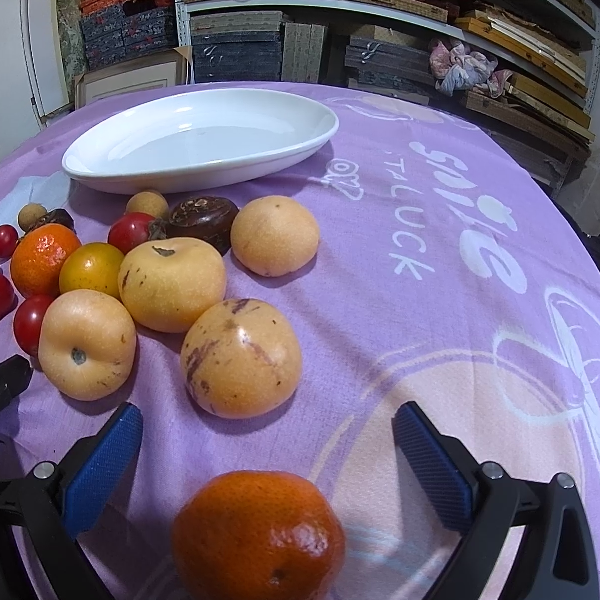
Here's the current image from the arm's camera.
Would the speckled yellow melon-pear take up less of the picture if it were relocated to the tangerine near <258, 543>'s position?
Answer:
no
Would it be correct to say the speckled yellow melon-pear sits farther from the lens than the tangerine near <258, 543>?
Answer:
yes
Scanning upward from the bottom edge of the image, which of the tangerine near <258, 543> or the speckled yellow melon-pear do you hit first?
Answer:
the tangerine
